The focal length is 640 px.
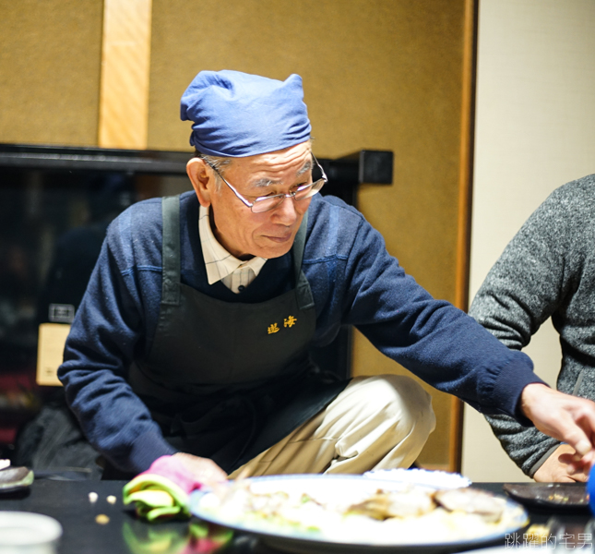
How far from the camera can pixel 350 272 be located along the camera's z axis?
1362 millimetres

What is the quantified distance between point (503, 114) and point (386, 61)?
516 mm

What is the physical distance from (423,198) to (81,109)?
1223 mm

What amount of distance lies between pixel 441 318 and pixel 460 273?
2.96ft

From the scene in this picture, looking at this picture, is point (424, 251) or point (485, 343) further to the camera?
point (424, 251)

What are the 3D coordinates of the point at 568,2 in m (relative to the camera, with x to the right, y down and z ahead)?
(0.82, -0.83, 1.96)

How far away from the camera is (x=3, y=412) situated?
6.75ft

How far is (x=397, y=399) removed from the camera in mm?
1326

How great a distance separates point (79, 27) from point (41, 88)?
0.24 m

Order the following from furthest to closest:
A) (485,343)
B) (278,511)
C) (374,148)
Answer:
(374,148), (485,343), (278,511)

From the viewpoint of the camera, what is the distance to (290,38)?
2.22 m

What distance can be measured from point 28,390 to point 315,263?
48.0 inches

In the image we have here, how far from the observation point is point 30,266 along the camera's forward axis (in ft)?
6.82

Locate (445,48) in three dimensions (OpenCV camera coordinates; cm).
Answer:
(53, -82, 232)

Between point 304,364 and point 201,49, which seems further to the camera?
point 201,49

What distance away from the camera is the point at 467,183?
2045 mm

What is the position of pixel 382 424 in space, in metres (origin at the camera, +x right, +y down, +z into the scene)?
(0.18, 0.30, 1.33)

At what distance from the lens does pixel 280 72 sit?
221 cm

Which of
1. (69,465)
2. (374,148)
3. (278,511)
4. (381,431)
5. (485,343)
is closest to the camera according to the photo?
(278,511)

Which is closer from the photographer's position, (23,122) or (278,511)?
(278,511)

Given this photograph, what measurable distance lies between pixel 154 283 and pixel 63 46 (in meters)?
1.27

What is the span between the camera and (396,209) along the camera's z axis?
231 centimetres

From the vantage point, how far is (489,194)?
78.8 inches
